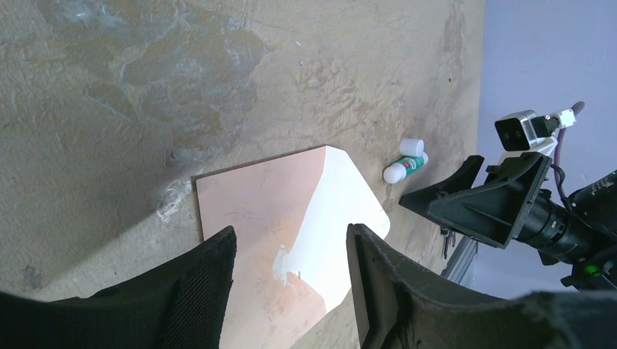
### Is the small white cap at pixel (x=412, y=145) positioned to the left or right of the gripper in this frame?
right

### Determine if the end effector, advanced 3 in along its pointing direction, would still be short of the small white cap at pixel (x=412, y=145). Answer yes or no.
yes

